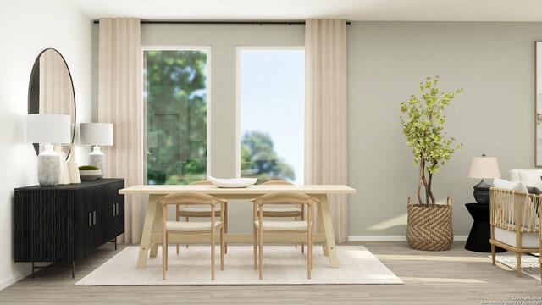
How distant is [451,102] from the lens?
22.7 feet

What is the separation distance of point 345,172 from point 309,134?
689 mm

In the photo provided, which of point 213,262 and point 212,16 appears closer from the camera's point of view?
point 213,262

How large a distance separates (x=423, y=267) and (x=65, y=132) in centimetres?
374

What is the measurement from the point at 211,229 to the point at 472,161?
3511mm

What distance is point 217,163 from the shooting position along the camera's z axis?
6.86m

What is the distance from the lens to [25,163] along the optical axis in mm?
4906

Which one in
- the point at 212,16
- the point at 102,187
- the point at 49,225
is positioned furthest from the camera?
the point at 212,16

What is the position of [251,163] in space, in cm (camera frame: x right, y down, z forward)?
(-26, 14, 700)

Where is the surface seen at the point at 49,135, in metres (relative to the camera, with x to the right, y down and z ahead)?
(-2.02, -0.16, 4.74)

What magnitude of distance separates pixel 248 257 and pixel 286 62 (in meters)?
2.79

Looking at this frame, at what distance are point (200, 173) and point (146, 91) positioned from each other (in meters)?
1.30

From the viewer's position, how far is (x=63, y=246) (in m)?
4.66

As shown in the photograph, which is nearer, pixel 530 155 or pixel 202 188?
pixel 202 188

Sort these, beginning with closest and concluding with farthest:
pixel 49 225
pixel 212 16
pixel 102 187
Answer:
pixel 49 225 < pixel 102 187 < pixel 212 16

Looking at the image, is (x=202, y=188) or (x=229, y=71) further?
(x=229, y=71)

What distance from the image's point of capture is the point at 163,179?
696 centimetres

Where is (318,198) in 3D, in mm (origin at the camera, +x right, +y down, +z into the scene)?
(487, 479, 5391)

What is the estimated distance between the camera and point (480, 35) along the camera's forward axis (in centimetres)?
695

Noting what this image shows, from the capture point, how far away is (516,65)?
6.94 meters

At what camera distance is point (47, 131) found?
4.74 meters

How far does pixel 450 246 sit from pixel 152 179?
393 cm

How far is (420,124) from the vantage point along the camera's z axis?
6141mm
